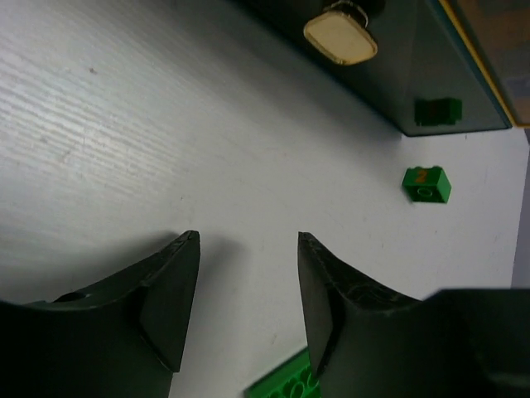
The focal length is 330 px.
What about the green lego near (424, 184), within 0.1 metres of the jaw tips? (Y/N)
N
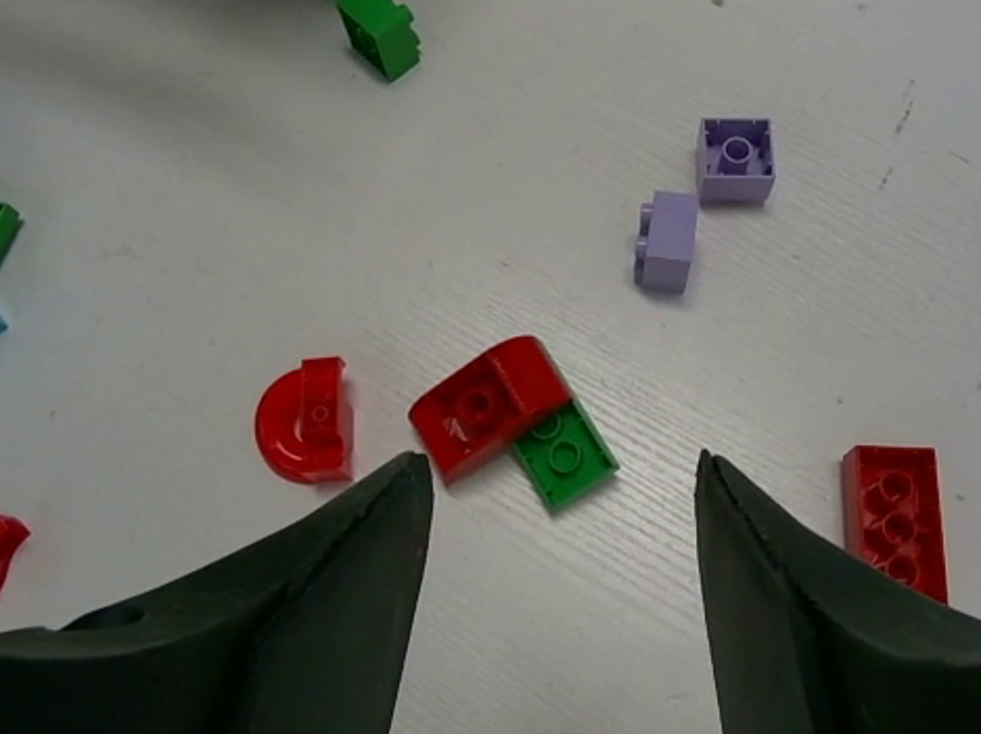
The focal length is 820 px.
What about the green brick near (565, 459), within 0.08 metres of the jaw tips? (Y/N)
N
